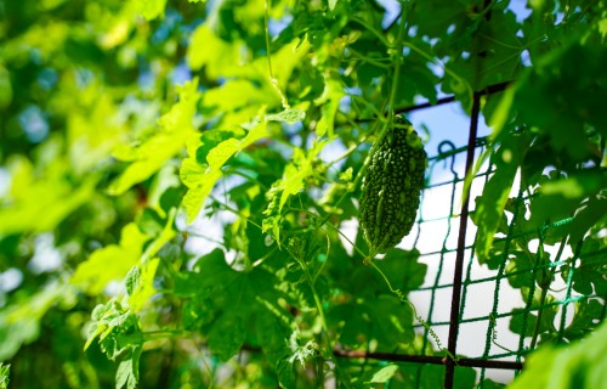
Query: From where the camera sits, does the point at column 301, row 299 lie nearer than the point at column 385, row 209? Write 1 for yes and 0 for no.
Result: 0
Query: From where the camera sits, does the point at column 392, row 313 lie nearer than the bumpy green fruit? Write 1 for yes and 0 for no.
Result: 0
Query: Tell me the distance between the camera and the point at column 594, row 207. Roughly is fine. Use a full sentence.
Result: The range from the camera to the point at column 594, row 207 is 1.1 m.
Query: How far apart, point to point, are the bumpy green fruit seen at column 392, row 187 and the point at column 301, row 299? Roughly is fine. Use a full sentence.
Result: The vector from the bumpy green fruit seen at column 392, row 187 to the point at column 301, row 299 has a length of 0.3 m.
